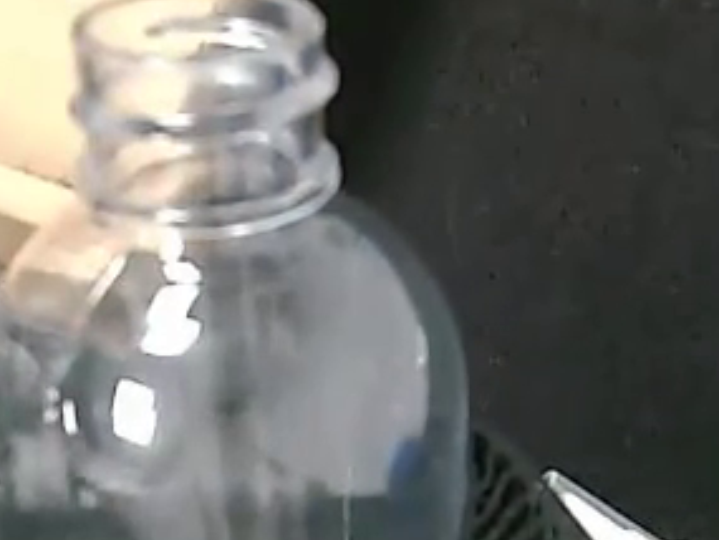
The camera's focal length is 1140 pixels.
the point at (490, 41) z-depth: 0.23 metres
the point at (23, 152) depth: 0.21 metres
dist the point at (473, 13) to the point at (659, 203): 0.05 metres
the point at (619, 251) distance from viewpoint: 0.21 metres
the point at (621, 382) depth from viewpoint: 0.21 metres
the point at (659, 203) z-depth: 0.22 metres
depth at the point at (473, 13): 0.23 metres
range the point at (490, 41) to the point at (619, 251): 0.05 metres
